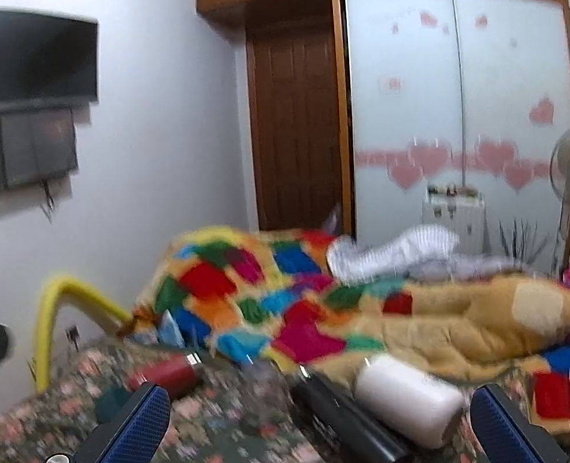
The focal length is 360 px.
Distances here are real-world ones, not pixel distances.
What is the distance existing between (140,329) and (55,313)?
2.116ft

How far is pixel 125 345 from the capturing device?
881 millimetres

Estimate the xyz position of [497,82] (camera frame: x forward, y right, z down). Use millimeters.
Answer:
(1820, 1269, -984)

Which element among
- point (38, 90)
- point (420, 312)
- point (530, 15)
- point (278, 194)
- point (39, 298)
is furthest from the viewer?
point (278, 194)

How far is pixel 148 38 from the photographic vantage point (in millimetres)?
1876

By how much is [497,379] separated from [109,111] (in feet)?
6.441

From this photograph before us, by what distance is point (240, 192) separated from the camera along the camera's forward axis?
318.9 centimetres

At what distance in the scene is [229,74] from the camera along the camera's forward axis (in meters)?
2.897

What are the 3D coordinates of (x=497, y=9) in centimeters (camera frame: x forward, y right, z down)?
(167.6, 127.8, -149.6)

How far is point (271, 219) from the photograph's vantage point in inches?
128.72

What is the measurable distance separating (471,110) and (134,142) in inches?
78.42

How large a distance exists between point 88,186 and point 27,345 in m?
0.790

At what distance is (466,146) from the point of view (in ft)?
6.556

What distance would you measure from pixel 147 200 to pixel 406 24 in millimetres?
1920

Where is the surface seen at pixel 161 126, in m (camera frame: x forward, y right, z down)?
(2.106, -0.776, -0.676)

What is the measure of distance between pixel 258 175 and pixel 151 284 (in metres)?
2.209

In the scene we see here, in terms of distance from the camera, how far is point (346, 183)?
229.5 centimetres

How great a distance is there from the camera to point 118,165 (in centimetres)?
176.8

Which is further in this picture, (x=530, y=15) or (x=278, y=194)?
(x=278, y=194)

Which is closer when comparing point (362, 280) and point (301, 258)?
point (362, 280)

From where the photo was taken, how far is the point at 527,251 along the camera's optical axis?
1948mm

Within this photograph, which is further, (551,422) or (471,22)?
(471,22)

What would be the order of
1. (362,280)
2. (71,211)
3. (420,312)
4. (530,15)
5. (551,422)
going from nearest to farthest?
(551,422) → (420,312) → (362,280) → (71,211) → (530,15)
